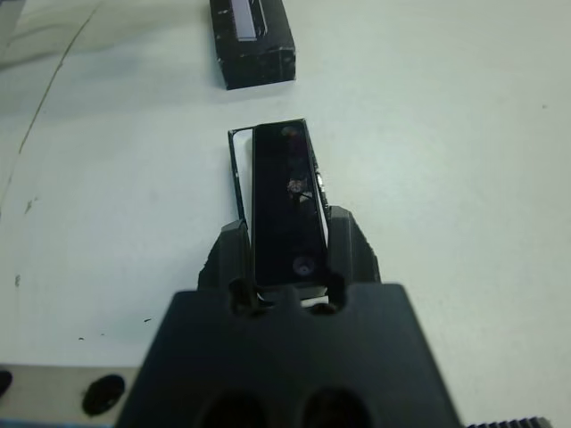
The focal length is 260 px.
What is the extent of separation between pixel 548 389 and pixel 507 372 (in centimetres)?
2.3

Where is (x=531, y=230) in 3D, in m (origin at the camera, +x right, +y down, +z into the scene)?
(0.145, 0.001, 0.160)

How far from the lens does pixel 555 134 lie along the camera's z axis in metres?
0.185

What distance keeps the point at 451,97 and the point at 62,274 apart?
0.284 metres

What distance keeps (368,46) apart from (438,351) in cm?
22.5

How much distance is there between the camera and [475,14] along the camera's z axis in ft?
0.749

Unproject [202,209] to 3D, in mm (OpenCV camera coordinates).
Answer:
(-58, -12, 167)

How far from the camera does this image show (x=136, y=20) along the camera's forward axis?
0.226 m

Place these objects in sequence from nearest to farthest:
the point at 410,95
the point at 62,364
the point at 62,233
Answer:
the point at 62,364 → the point at 62,233 → the point at 410,95

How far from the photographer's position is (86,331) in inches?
5.65

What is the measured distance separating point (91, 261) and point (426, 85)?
10.16 inches

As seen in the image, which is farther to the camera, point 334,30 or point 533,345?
point 334,30

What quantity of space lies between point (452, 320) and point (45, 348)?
22.2 cm

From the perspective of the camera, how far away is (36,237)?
0.530 ft

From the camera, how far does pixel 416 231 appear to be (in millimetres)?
161

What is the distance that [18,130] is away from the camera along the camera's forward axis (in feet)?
0.619

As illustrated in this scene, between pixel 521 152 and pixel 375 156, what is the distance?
10.2 cm

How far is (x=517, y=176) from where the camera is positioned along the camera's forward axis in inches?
6.81

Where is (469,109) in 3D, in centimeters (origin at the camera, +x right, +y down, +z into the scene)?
(12.7, -8.7, 19.2)

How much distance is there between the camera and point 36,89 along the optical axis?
0.661 feet

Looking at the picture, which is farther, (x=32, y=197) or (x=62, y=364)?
(x=32, y=197)

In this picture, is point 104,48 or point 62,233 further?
point 104,48

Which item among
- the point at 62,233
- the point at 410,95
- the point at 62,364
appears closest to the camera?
the point at 62,364
